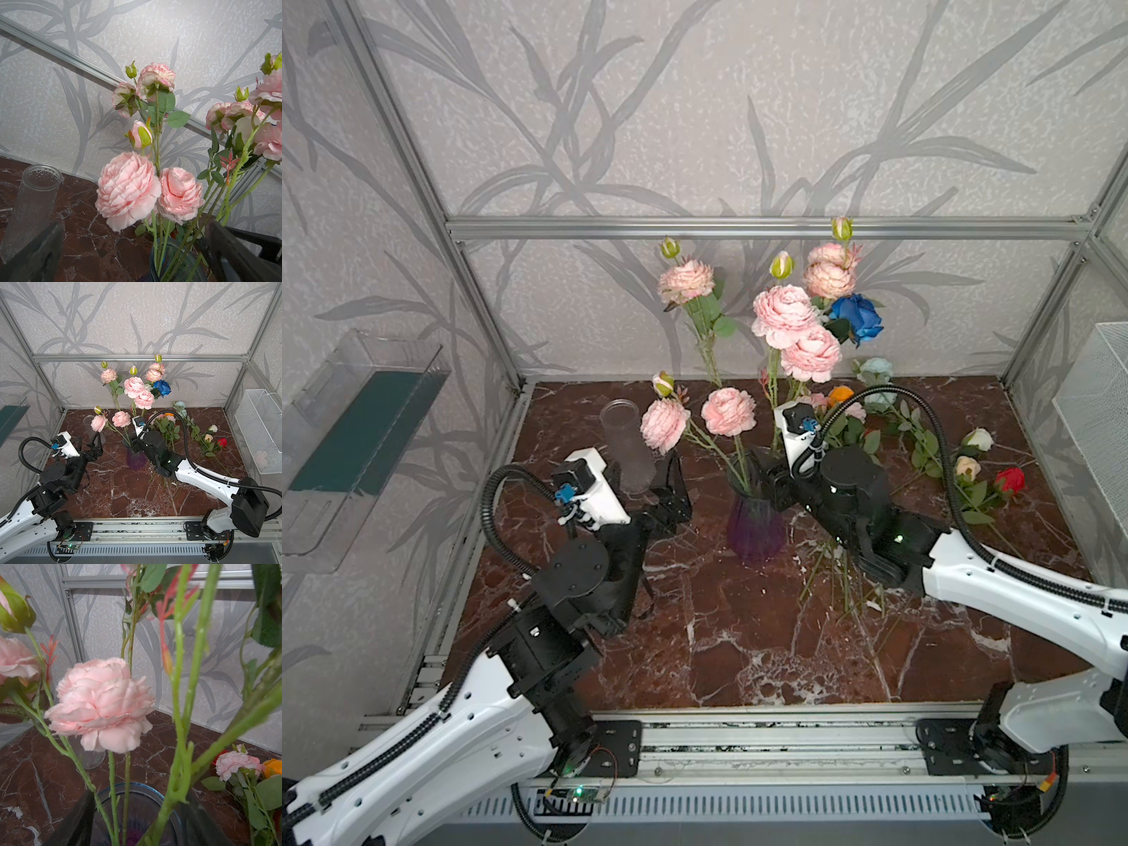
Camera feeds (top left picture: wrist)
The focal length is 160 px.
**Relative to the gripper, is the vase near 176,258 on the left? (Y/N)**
N

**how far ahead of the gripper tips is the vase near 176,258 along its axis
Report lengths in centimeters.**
9.5

